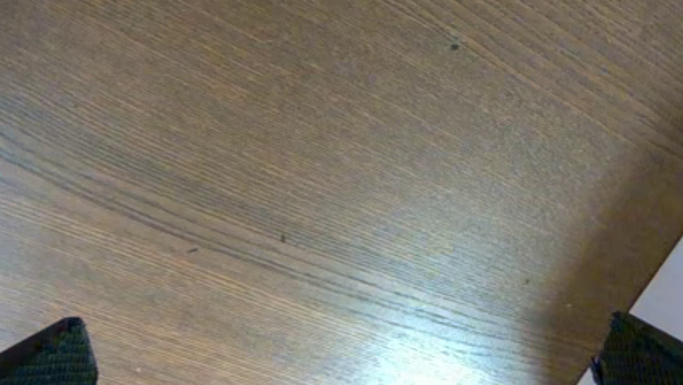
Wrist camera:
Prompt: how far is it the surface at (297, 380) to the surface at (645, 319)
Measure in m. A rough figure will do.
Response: Somewhere around 0.23 m.

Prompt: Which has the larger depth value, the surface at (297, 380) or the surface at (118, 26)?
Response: The more distant is the surface at (297, 380).

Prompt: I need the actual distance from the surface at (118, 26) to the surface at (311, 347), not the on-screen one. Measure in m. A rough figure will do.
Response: Estimated: 0.21 m.

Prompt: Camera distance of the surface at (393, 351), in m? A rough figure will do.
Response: Roughly 0.34 m.

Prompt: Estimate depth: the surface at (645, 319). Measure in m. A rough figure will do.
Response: Around 0.33 m.

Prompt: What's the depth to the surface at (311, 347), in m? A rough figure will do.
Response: That's 0.33 m.

